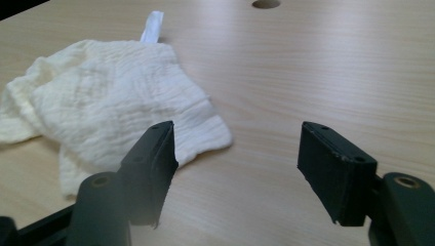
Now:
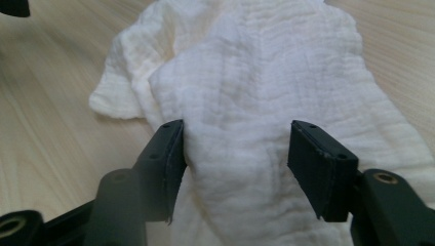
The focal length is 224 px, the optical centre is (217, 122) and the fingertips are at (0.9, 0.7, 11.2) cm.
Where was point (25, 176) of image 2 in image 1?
out of view
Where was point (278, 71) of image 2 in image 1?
[125, 80]
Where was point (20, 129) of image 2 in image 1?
out of view
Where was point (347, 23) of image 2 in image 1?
[166, 49]
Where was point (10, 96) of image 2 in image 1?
out of view
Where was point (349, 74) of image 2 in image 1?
[169, 73]
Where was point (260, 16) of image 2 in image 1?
[113, 56]
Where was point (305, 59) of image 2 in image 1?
[140, 71]
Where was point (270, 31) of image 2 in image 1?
[120, 63]
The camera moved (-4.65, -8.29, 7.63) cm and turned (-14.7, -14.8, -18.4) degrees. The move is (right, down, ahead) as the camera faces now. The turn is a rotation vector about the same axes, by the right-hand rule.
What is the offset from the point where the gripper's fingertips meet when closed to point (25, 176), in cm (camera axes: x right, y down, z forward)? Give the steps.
Match in image 1: out of view, so can't triangulate
Depth by eye ≈ 14.7 cm
Right of the camera ≈ -12.8 cm
Down from the camera ≈ 3.6 cm
Offset = (right, down, depth) - fingertips = (-12.8, 3.6, 14.7) - (0.9, 0.7, 11.2) = (-13.7, 2.9, 3.5) cm
Between the fingers? no
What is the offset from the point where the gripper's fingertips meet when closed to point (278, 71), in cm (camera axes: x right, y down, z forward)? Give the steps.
Match in image 1: (125, 80)
Lens distortion: small
With the camera's turn undone = (125, 80) rotated by (14.7, 14.8, 18.4) degrees = (209, 2)
Parallax in x = 209 - 278 = -69 px
Pixels from centre = 209 - 217 = -8 px
Depth = (focal length * move right - pixels from centre * move ahead) / parallax = (224 * (-4.65) - (-8) * 7.63) / (-69) = (-1041.6 - (-61.04)) / (-69) = -980.56 / (-69) = 14.2 cm
Right of the camera = (x - centre x) * depth / focal length = (278 - 217) * 14.2 / 224 = 3.9 cm
Down from the camera = (y - centre y) * depth / focal length = (71 - 122) * 14.2 / 224 = -3.2 cm
Offset = (right, down, depth) - fingertips = (3.9, -3.2, 14.2) - (0.9, 0.7, 11.2) = (3.0, -3.9, 3.0) cm
Between the fingers? no
